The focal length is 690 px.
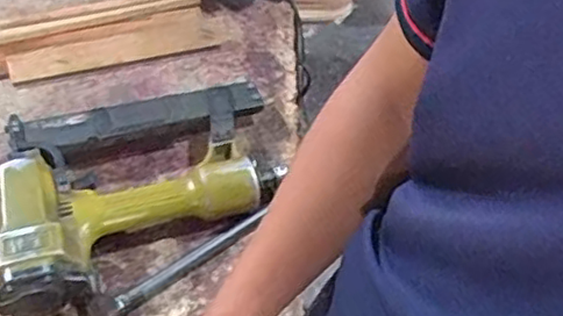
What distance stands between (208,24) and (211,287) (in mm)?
340

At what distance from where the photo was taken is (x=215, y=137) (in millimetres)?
719

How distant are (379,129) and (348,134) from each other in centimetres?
2.3

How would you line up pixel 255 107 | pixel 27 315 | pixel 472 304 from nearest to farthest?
1. pixel 472 304
2. pixel 27 315
3. pixel 255 107

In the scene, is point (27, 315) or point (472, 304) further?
point (27, 315)

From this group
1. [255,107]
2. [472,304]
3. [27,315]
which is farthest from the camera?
[255,107]

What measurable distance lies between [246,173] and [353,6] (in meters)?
1.294

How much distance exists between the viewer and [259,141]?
76.4 centimetres

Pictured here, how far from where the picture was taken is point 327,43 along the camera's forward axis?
1.817 m

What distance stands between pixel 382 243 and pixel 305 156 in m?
0.106

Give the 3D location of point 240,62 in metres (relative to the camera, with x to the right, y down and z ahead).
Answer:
(-0.050, -0.116, 0.824)

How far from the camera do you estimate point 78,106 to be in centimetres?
78.2

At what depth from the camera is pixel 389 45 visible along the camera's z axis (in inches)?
17.92

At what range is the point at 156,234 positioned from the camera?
2.253 feet

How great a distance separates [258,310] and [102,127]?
298mm

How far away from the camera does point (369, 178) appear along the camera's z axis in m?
0.478

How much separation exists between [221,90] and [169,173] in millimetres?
111

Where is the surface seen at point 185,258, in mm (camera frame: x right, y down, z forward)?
(-92, 96, 660)

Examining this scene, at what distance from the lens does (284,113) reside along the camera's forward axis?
2.565 feet

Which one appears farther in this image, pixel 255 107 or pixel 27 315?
pixel 255 107

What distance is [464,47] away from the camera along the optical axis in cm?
30.7

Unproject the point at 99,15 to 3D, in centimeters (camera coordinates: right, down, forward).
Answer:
(-22.1, -17.3, 81.9)
